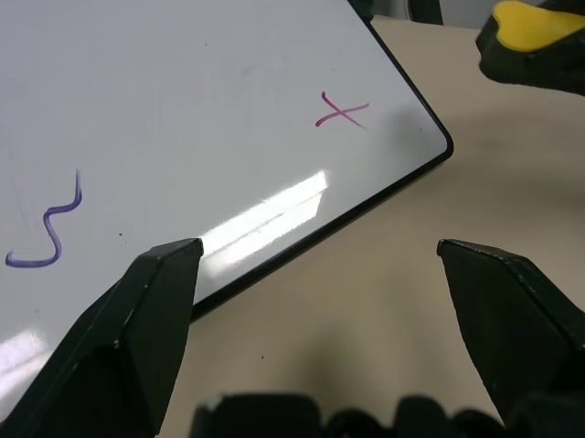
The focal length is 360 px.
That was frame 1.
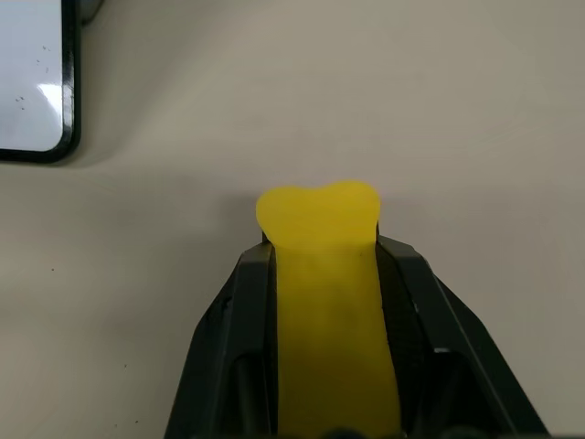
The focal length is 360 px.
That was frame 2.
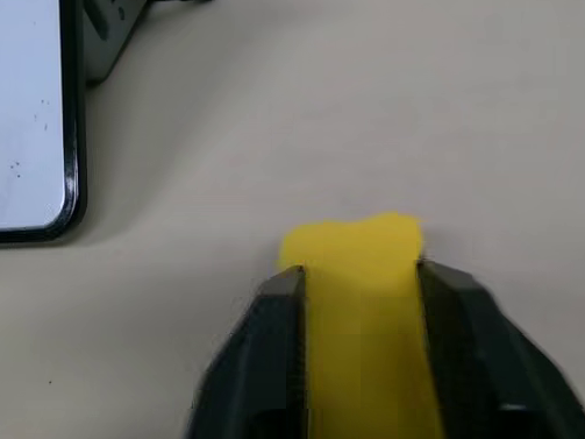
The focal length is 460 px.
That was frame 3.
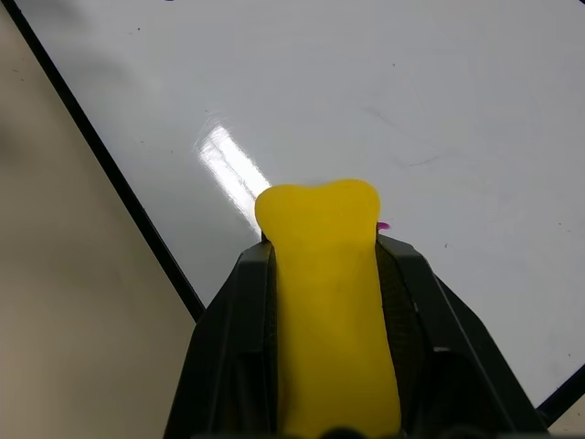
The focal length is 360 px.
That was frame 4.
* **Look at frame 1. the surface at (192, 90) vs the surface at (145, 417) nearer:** the surface at (145, 417)
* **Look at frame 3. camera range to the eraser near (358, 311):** 9.6 cm
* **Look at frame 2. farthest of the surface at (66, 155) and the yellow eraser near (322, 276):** the surface at (66, 155)
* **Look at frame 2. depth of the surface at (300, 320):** 8.2 cm
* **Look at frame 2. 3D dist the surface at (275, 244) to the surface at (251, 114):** 5.7 cm
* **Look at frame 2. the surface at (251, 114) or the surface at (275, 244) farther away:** the surface at (251, 114)
